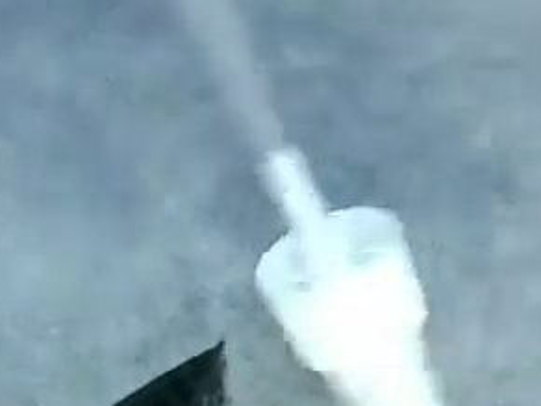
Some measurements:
pixel (419, 36) camera distance ... 12.7 cm
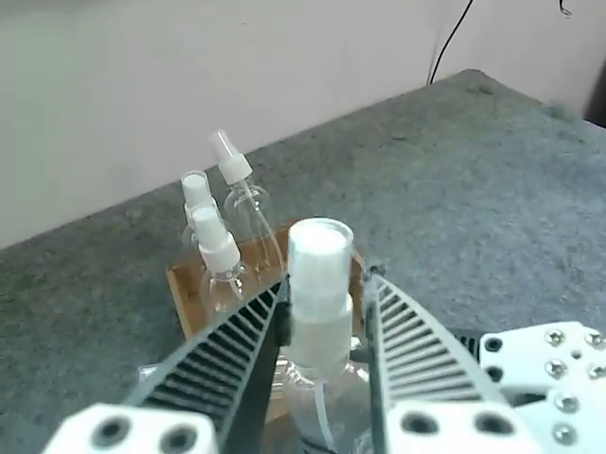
pixel (125, 283) camera distance ... 40.4 cm
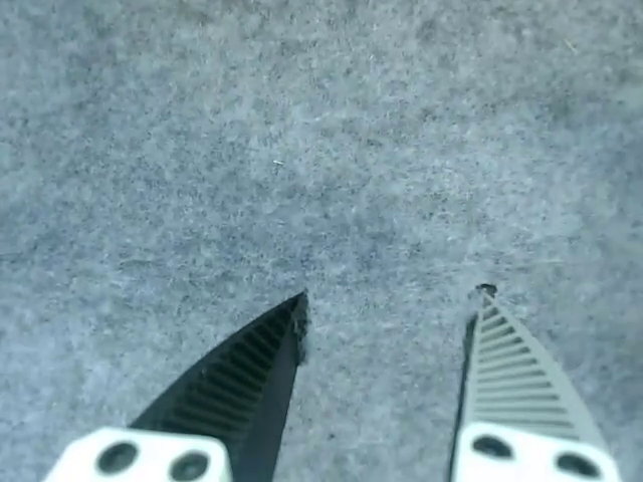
pixel (477, 228) camera distance ... 14.2 cm
